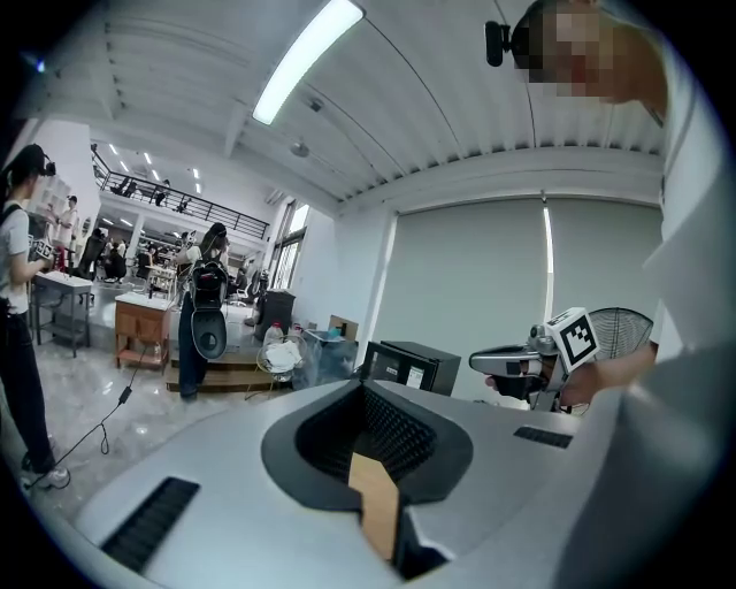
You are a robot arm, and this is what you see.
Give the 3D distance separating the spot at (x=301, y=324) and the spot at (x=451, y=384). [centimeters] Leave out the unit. 262.6
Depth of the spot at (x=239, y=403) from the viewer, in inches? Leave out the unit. 52.3
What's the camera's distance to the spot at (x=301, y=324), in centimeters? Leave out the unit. 298.2
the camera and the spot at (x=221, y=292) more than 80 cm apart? Yes
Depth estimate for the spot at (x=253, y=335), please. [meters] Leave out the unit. 2.646
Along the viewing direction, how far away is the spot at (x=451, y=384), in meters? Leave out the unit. 0.911
